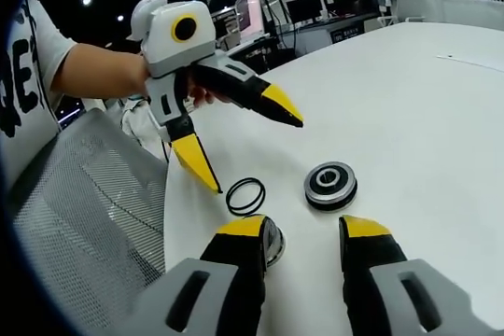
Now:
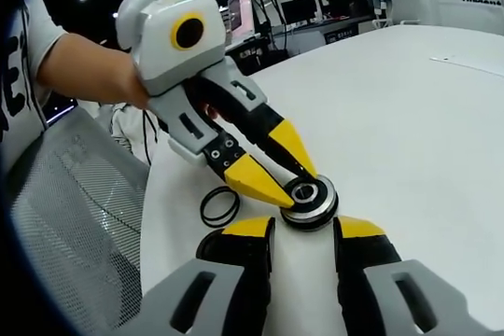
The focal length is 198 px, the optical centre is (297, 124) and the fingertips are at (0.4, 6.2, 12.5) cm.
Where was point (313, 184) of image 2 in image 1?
[335, 170]
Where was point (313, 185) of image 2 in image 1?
[335, 171]
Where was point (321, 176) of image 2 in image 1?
[341, 164]
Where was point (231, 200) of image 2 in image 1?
[256, 189]
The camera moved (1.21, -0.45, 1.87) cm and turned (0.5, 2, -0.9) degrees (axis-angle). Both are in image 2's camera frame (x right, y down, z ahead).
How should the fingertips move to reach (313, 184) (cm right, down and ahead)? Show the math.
Match in image 1: (335, 170)
Lens distortion: too large to triangulate
Depth ≈ 13.9 cm
Right of the camera = (x − centre x) × depth / focal length = (313 − 297) × 13.9 / 198 = 1.1 cm
Down from the camera = (y − centre y) × depth / focal length = (184 − 124) × 13.9 / 198 = 4.2 cm
From the fingertips = (right, down, depth) − fingertips = (1.1, 4.2, 13.9) − (0.4, 6.2, 12.5) = (0.7, -2.0, 1.4) cm
Between the fingers? no
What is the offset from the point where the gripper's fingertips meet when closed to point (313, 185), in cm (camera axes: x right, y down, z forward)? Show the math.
Match in image 1: (335, 171)
Lens distortion: small
With the camera's turn undone = (335, 171) rotated by (-0.5, -2, 0.9) degrees = (327, 173)
Parallax in x = 327 − 313 = 14 px
Pixels from centre = 327 − 297 = 30 px
Depth = (focal length × move right − pixels from centre × move ahead) / parallax = (198 × 1.21 − 30 × 1.87) / 14 = (239.58 − 56.1) / 14 = 183.48 / 14 = 13.1 cm
Right of the camera = (x − centre x) × depth / focal length = (313 − 297) × 13.1 / 198 = 1.1 cm
Down from the camera = (y − centre y) × depth / focal length = (185 − 124) × 13.1 / 198 = 4.0 cm
From the fingertips = (right, down, depth) − fingertips = (1.1, 4.0, 13.1) − (0.4, 6.2, 12.5) = (0.7, -2.2, 0.6) cm
Between the fingers? no
